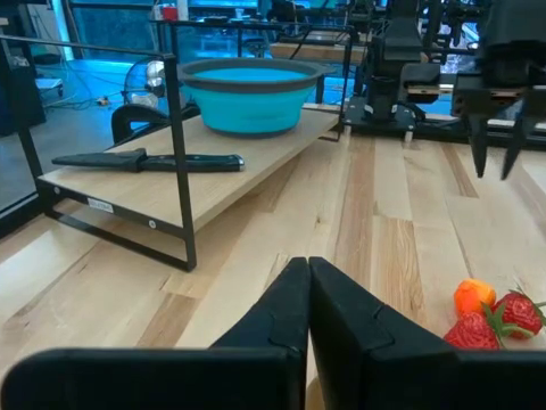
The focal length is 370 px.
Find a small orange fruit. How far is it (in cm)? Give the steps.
Location: (474, 292)
Edge pixels: (454, 298), (495, 294)
Size in the image = sqrt((495 - 454)^2 + (298 - 294)^2) = 41 px
True size: about 3.0 cm
Distance = focal length * true size / size in the image = 370 * 3.0 / 41 = 27.1 cm
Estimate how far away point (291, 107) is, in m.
0.48
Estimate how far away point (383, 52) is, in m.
0.58
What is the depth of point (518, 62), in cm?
30.9
